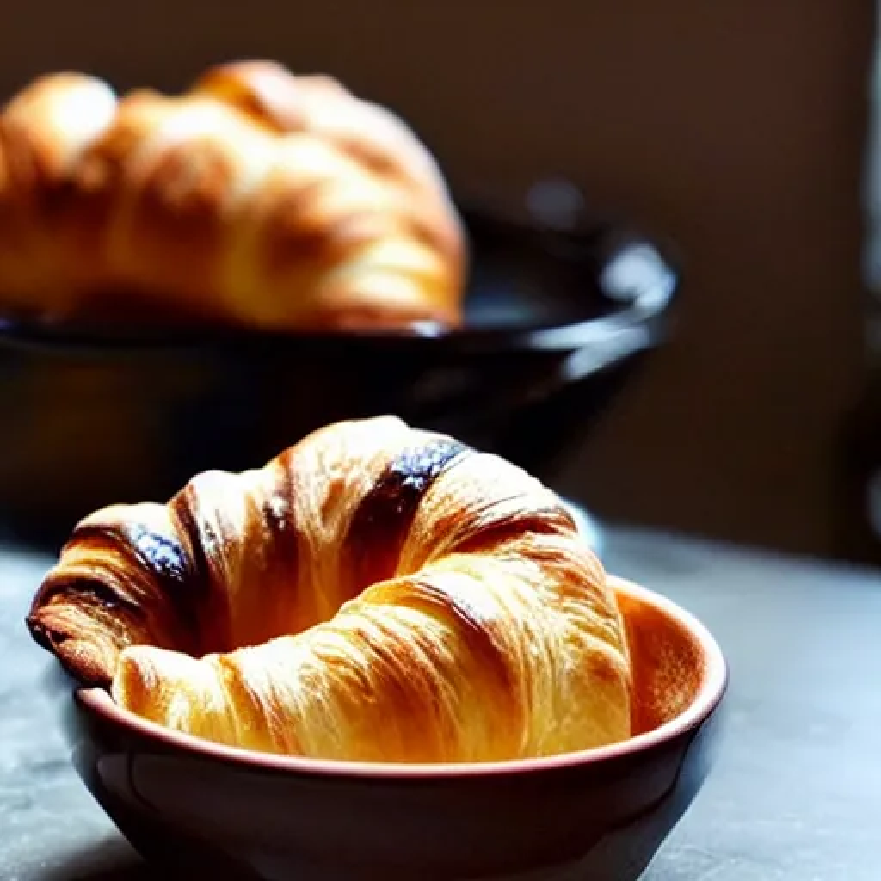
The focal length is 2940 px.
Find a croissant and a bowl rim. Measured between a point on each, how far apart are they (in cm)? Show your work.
Croissant: pixel (348, 608), depth ≈ 64.4 cm
Bowl rim: pixel (451, 771), depth ≈ 60.3 cm
Offset across the image ≈ 3.8 cm
Depth offset = 64.4 − 60.3 = 4.1 cm
Straight-line distance = √(offset across the image² + depth offset²) = √(3.8² + 4.1²) = 5.6 cm
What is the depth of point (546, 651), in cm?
63.4
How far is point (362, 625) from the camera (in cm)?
63.0
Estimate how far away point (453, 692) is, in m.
0.62
